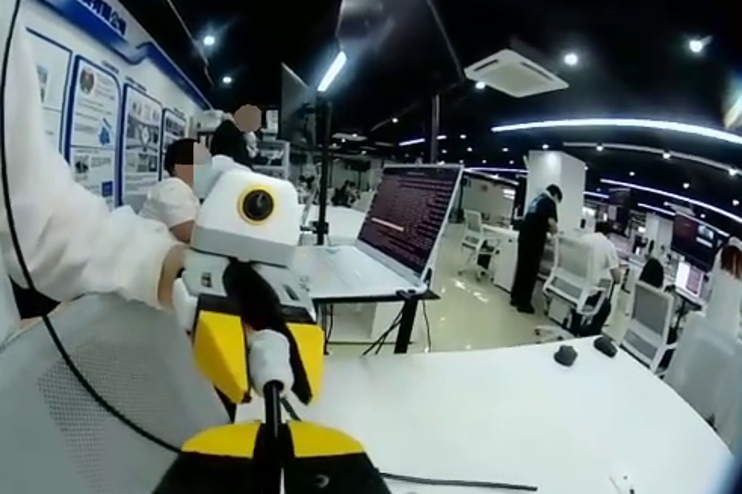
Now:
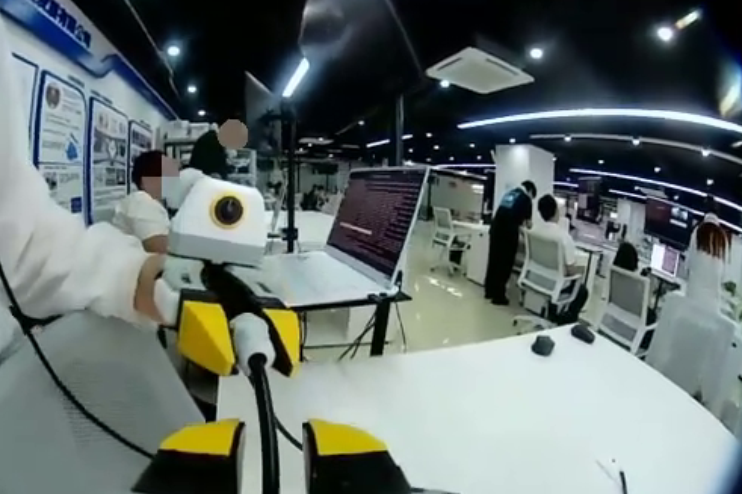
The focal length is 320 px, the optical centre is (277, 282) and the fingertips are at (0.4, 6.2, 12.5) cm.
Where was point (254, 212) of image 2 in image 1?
[285, 207]
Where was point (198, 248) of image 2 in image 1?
[224, 244]
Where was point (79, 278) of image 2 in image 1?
[99, 266]
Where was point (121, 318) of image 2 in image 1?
[144, 302]
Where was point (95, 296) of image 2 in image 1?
[115, 285]
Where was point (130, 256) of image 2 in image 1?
[155, 243]
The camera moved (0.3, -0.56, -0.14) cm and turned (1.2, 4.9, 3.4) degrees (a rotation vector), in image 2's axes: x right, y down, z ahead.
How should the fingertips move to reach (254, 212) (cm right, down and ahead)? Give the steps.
Same point in image 1: (285, 207)
Lens distortion: small
Corrected for the turn = (285, 207) rotated by (-1.2, -4.9, -3.4) degrees = (253, 214)
Parallax in y = 214 − 212 = 2 px, too small to triangulate
Depth ≈ 24.8 cm
Right of the camera ≈ -1.8 cm
Down from the camera ≈ -5.6 cm
From the fingertips = (right, down, depth) − fingertips = (-1.8, -5.6, 24.8) − (0.4, 6.2, 12.5) = (-2.2, -11.8, 12.3) cm
Between the fingers? no
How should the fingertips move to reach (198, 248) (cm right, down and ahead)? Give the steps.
Same point in image 1: (224, 244)
Lens distortion: small
Corrected for the turn = (224, 244) rotated by (-1.2, -4.9, -3.4) degrees = (194, 254)
Parallax in y = 254 − 248 = 6 px, too small to triangulate
Depth ≈ 24.0 cm
Right of the camera ≈ -6.1 cm
Down from the camera ≈ -2.6 cm
From the fingertips = (right, down, depth) − fingertips = (-6.1, -2.6, 24.0) − (0.4, 6.2, 12.5) = (-6.5, -8.8, 11.5) cm
Between the fingers? no
